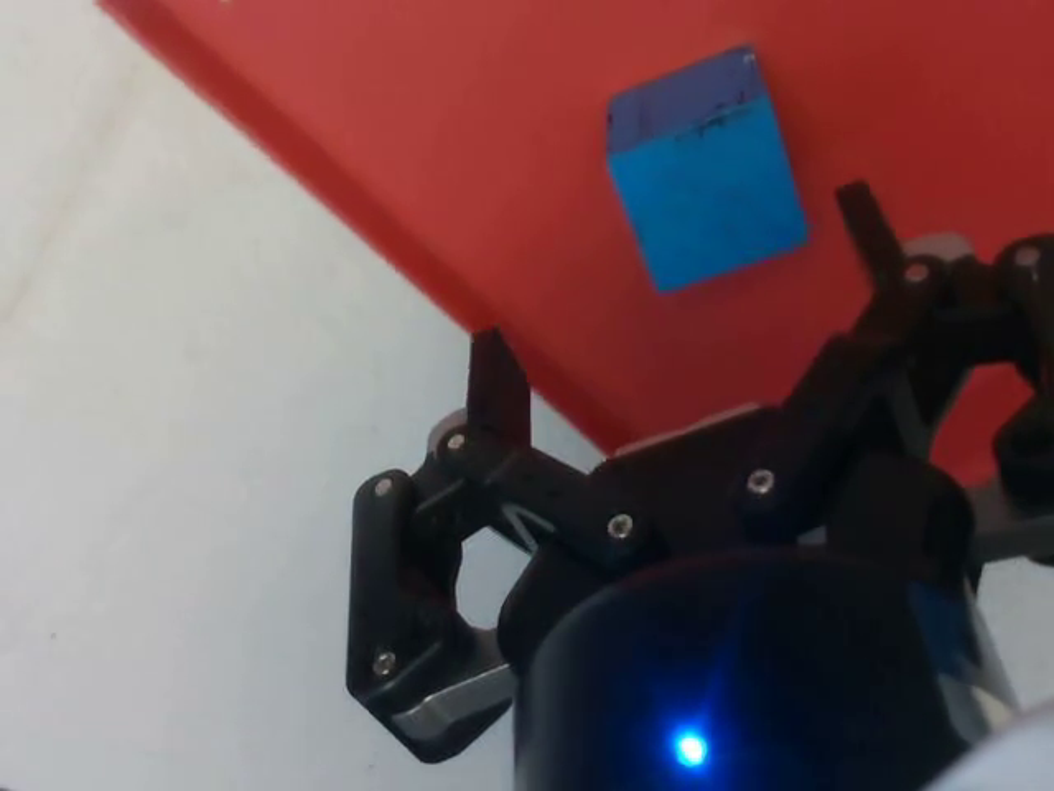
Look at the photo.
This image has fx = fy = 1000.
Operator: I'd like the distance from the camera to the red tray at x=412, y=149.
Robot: Roughly 35.3 centimetres from the viewpoint.
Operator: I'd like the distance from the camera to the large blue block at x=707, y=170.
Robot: Roughly 29.7 centimetres from the viewpoint.
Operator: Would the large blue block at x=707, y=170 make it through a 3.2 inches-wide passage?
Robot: Yep.
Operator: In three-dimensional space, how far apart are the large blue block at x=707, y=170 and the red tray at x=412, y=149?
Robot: They're about 11.1 centimetres apart.
